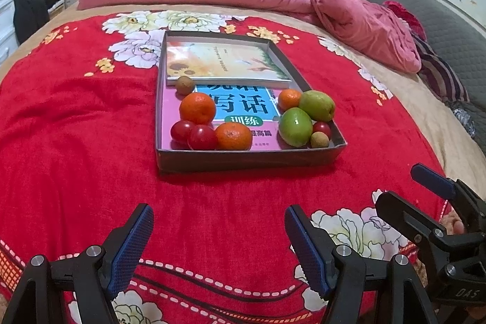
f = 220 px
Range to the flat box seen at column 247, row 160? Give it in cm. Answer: 21.5cm
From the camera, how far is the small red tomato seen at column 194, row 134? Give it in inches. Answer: 7.7in
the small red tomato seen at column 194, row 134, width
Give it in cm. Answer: 2.7cm
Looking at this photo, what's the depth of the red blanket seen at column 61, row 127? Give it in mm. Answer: 228mm
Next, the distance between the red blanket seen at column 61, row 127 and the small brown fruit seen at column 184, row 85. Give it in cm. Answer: 17.9cm
